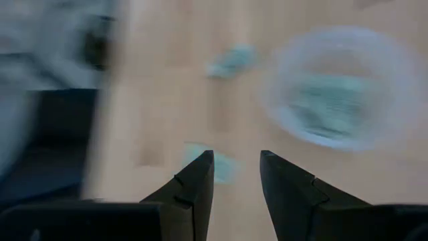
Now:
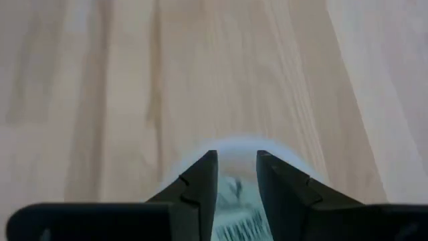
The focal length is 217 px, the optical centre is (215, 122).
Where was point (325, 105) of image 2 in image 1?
[413, 19]
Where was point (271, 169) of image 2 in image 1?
on the gripper
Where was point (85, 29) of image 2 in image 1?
[207, 9]
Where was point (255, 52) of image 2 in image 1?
out of view
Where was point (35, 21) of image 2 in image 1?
[179, 12]
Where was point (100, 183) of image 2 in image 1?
[227, 99]
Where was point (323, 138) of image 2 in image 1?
[412, 47]
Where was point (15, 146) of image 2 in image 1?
[176, 83]
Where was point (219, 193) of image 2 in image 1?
[313, 90]
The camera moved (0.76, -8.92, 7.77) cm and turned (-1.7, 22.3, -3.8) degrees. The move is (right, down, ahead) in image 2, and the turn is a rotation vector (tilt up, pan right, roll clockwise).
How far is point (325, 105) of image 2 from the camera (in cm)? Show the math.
Match in image 1: (413, 19)
Lens distortion: small
With the camera's turn undone = (413, 19) rotated by (1.7, -22.3, 3.8) degrees = (300, 43)
Disparity in y = 43 - 105 = -62 px
Pixels from centre = 43 - 122 = -79 px
Depth = (focal length * move down - pixels from centre * move ahead) / disparity = (217 * (-8.92) - (-79) * 7.77) / (-62) = (-1935.64 - (-613.83)) / (-62) = -1321.81 / (-62) = 21.3 cm
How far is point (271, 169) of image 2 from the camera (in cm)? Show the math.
Match in image 1: it moves with the camera, so can't triangulate
Depth by eye ~ 8.3 cm
